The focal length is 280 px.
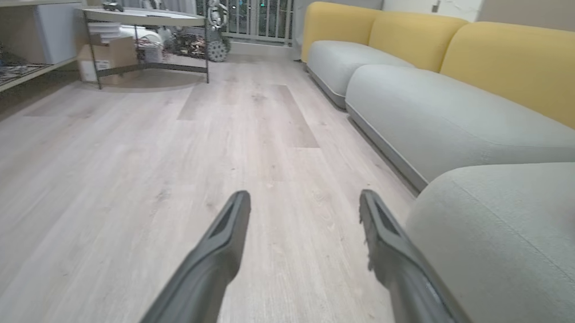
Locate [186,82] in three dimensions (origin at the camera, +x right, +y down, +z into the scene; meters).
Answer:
(-0.778, -0.611, 2.237)

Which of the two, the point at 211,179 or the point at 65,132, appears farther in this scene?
the point at 65,132

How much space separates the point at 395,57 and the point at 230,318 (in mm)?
2086

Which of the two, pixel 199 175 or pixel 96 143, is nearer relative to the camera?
pixel 199 175

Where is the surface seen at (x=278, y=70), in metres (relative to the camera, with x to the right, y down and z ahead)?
(-0.094, -0.947, 2.939)

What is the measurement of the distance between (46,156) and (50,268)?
65.0 cm

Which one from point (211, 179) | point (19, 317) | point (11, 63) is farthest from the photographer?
point (11, 63)

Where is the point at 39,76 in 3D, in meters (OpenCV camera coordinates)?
(-1.750, -0.603, 2.061)

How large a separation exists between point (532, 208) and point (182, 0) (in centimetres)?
378.9

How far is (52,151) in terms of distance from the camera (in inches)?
46.92

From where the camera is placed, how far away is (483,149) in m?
0.790

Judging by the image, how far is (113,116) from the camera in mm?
1553

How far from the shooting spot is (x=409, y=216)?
2.129 feet

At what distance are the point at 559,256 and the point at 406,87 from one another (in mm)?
1004

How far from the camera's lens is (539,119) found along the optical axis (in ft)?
3.164

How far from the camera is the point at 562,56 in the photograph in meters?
1.031

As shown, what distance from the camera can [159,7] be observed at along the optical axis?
3.019 m

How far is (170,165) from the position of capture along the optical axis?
1.159m

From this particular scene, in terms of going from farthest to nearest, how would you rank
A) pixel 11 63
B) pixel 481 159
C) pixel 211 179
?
1. pixel 11 63
2. pixel 211 179
3. pixel 481 159

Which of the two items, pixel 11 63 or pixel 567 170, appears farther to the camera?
pixel 11 63

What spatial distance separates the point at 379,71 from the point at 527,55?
0.691 metres

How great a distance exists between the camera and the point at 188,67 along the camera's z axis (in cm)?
229.3

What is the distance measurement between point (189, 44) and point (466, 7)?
105.42 inches
